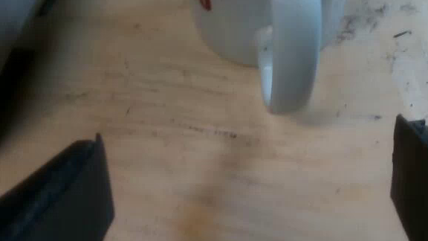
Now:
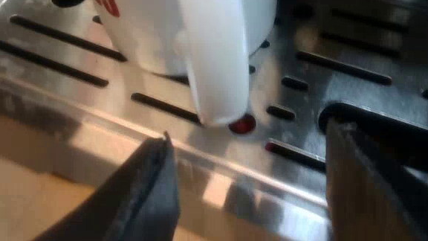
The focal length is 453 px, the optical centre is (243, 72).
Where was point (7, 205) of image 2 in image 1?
out of view
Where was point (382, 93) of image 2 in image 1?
out of view
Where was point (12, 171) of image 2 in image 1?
out of view
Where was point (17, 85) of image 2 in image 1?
out of view
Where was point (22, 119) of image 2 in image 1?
out of view
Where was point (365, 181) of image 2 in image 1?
on the gripper
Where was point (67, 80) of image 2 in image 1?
out of view
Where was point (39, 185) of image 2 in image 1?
out of view
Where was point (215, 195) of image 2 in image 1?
out of view
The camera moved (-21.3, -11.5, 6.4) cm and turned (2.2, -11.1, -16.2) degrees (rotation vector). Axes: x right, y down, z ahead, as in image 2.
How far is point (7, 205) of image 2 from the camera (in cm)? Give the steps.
Same point in image 1: out of view, so can't triangulate
Depth by eye ≈ 21.5 cm
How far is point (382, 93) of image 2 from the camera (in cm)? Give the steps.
Same point in image 1: out of view, so can't triangulate
Depth by eye ≈ 19.0 cm
